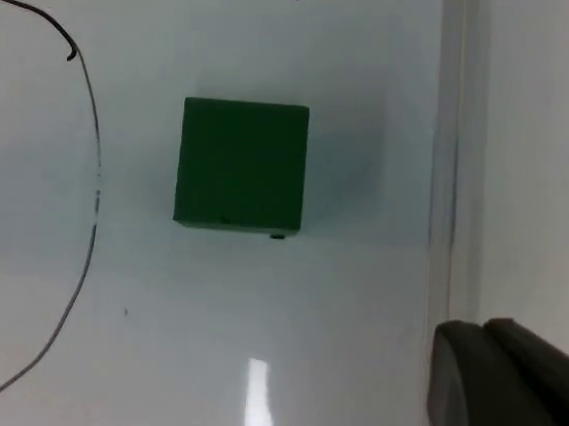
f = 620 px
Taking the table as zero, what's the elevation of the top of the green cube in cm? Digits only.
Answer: 5.2
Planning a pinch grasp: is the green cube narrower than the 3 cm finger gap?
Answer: No
